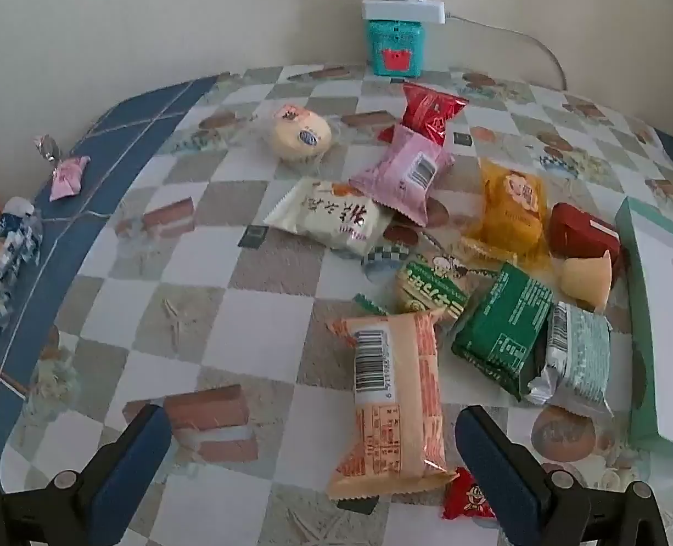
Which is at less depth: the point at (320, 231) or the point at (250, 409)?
The point at (250, 409)

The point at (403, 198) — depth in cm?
24.5 centimetres

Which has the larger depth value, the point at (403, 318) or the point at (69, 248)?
The point at (69, 248)

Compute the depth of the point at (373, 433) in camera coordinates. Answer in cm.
14.1 centimetres

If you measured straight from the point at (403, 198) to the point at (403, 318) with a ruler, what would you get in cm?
11.0 centimetres

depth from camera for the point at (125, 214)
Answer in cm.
30.8 centimetres

